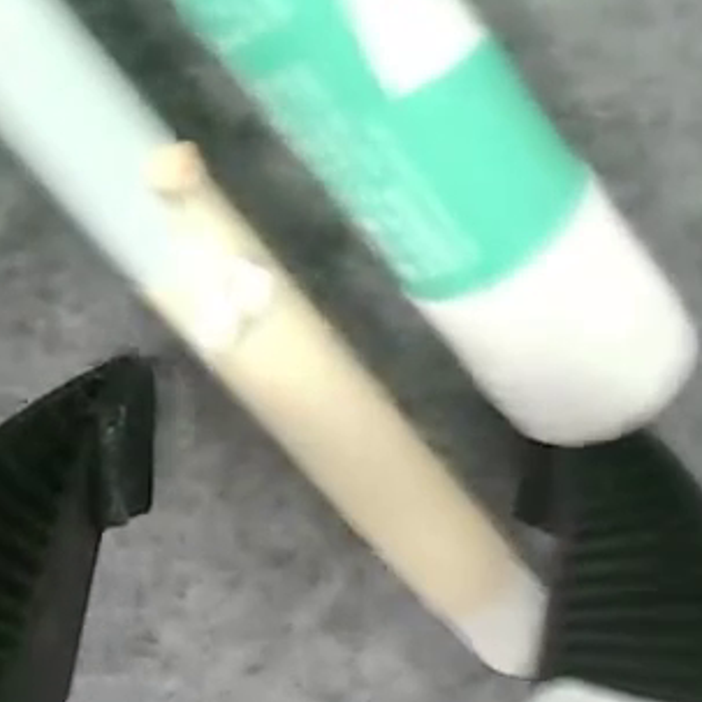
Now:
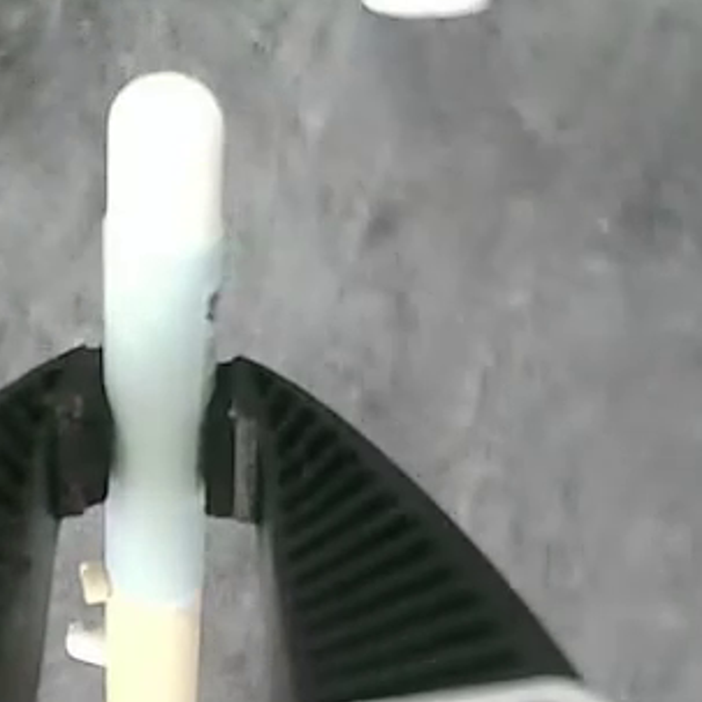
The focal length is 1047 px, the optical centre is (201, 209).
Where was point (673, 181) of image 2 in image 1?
out of view
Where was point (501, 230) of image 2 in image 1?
[471, 693]
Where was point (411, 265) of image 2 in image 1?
[338, 695]
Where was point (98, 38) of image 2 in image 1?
[22, 302]
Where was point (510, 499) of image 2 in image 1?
out of view
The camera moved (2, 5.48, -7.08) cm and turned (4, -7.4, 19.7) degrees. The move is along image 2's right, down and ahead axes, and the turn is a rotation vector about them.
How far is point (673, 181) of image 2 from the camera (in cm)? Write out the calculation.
Match in image 1: out of view, so can't triangulate
Estimated depth ≈ 20.6 cm
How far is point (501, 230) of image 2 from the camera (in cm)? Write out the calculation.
Match in image 1: (471, 693)
Lens distortion: small
Without the rotation = (471, 693) rotated by (-4, 7.4, -19.7) degrees = (808, 657)
Parallax in y = 657 - 230 = 427 px
Pixels from centre = 657 - 209 = 448 px
Depth = (focal length · move down - pixels from centre · move ahead) / parallax = (1047 · 5.48 - 448 · (-7.08)) / 427 = (5737.56 - (-3171.84)) / 427 = 8909.4 / 427 = 20.9 cm
